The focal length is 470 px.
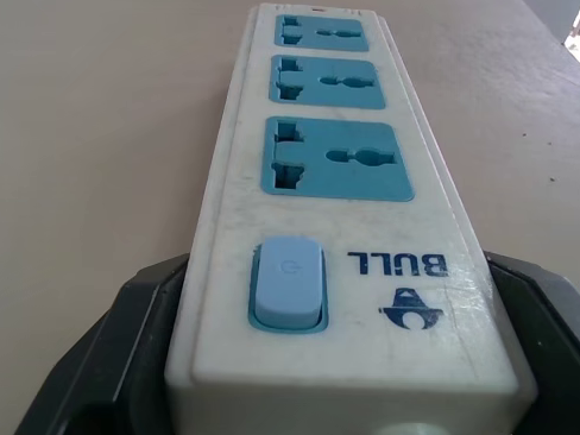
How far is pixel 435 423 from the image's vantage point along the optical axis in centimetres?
7.1

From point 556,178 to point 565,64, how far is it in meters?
0.106

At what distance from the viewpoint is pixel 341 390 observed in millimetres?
67

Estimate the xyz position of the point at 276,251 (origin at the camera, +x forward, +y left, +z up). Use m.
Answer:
(0.081, 0.002, -0.006)

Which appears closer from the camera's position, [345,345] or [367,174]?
[345,345]

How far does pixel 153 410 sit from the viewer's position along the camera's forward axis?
66 mm

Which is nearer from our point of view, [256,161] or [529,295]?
[529,295]

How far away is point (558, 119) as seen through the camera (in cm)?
19.3

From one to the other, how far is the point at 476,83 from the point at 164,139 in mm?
139

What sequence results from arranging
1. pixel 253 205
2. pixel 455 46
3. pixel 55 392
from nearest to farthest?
pixel 55 392 → pixel 253 205 → pixel 455 46

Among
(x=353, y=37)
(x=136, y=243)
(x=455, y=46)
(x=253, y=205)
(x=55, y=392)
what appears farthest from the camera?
(x=455, y=46)

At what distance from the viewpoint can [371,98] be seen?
134 mm

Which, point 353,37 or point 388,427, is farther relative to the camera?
point 353,37

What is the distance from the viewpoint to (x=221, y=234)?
3.48 inches

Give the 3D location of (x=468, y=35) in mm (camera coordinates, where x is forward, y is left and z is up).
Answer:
(254, -95, 97)

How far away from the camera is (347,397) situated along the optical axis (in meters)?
0.068

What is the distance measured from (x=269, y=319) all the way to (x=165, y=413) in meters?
0.021

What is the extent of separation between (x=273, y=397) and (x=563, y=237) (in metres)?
0.112

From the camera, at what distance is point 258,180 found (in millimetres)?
103

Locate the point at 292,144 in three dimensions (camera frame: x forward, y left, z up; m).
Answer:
(0.115, -0.001, 0.018)

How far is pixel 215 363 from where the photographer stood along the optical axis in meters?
0.067

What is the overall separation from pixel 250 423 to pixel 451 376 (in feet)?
0.102

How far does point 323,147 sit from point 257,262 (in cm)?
4.2
